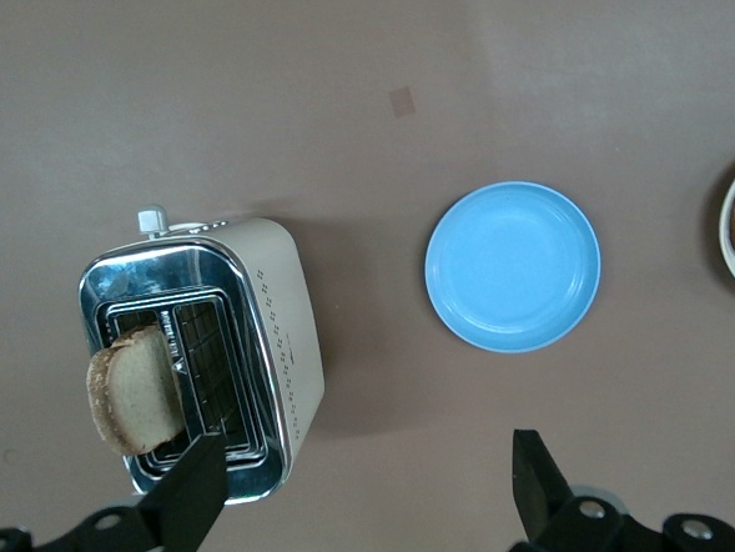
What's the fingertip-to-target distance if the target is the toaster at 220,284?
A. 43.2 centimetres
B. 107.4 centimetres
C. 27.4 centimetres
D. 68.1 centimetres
C. 27.4 centimetres

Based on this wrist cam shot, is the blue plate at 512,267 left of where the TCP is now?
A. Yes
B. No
B. No

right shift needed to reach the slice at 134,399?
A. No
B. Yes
A. No

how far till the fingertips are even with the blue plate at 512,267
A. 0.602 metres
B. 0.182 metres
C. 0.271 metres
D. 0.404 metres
D. 0.404 metres

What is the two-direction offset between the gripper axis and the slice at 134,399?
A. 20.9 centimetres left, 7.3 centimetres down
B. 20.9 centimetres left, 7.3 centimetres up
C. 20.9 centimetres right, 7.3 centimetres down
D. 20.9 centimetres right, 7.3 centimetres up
A. 20.9 centimetres left, 7.3 centimetres down

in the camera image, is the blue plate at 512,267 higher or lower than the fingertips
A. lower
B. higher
B. higher

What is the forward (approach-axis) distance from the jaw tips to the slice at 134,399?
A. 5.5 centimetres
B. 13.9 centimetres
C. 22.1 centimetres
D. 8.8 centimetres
C. 22.1 centimetres

